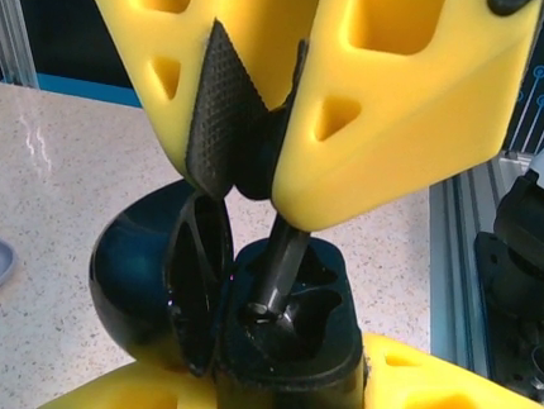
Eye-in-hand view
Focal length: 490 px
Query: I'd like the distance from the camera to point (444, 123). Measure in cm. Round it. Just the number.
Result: 6
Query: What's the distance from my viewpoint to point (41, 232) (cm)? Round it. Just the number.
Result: 53
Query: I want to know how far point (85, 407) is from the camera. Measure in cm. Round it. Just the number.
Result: 6
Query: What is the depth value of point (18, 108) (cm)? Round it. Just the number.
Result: 73
